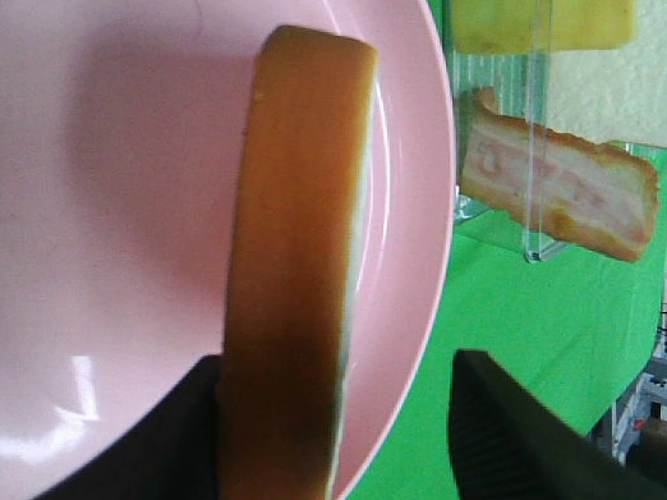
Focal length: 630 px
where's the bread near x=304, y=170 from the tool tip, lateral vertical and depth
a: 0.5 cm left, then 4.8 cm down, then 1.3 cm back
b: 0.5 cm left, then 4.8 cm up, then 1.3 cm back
b
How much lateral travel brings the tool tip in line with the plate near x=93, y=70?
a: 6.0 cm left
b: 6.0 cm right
a
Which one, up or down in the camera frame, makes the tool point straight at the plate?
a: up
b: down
a
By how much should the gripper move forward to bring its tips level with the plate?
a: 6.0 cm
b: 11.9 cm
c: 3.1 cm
a
